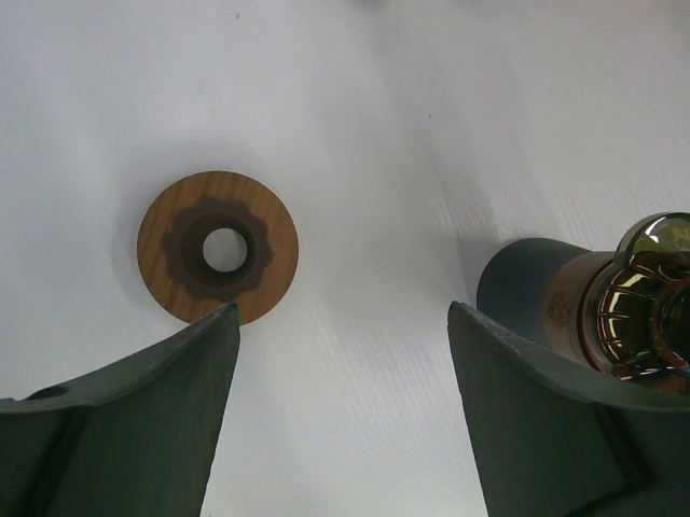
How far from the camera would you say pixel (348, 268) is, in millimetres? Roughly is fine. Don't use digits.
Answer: three hundred millimetres
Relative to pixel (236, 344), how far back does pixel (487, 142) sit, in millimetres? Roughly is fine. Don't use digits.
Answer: one hundred sixty-six millimetres
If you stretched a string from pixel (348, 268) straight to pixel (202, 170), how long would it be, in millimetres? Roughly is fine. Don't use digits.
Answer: one hundred twenty-one millimetres
